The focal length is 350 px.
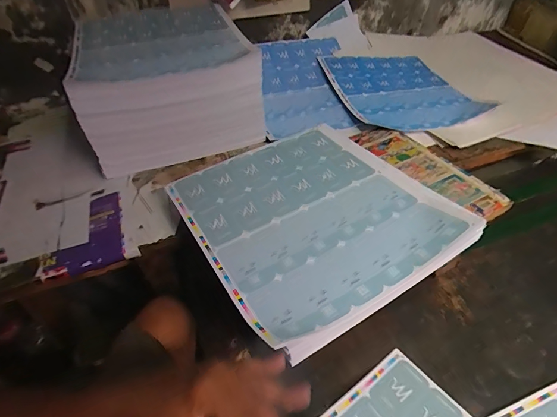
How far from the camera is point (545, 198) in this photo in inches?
32.03

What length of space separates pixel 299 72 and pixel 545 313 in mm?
805

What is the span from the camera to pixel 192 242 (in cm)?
67.4

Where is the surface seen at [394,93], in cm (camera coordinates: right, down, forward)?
(31.5, -31.2, 95.6)

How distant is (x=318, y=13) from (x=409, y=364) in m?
0.96

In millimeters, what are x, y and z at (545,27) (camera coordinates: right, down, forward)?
(910, -618, 1203)

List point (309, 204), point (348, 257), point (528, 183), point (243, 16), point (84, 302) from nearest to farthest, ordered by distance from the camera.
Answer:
1. point (348, 257)
2. point (309, 204)
3. point (528, 183)
4. point (243, 16)
5. point (84, 302)

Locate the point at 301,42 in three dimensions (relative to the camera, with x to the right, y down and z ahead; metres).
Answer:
(0.070, -0.505, 1.071)

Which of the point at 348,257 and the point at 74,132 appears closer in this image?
the point at 348,257

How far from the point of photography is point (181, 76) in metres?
0.69

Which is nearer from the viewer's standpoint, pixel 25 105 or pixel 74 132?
pixel 74 132

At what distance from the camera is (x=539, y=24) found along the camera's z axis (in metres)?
1.21

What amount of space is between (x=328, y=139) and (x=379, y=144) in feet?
0.42

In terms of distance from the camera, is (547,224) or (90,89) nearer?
(90,89)

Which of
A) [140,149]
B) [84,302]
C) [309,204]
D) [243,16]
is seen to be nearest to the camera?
[309,204]

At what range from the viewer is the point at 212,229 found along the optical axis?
56.4 cm

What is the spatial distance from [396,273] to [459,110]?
0.60m

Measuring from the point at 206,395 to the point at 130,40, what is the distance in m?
0.85

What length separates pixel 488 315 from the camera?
2.025 ft

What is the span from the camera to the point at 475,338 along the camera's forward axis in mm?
589

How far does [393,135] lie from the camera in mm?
798

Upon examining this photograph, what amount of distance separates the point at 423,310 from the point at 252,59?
0.58 metres

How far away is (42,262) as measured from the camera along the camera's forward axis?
616 mm
